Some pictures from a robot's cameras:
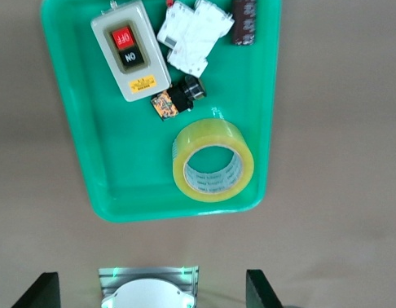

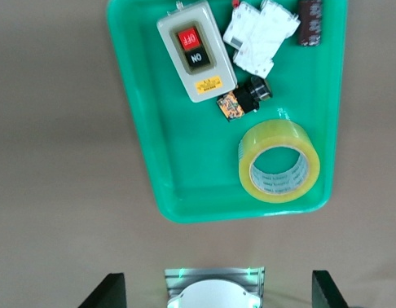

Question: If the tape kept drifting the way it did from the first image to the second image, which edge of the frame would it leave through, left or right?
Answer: right

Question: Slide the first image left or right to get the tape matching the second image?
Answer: right

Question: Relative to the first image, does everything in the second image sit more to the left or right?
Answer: right

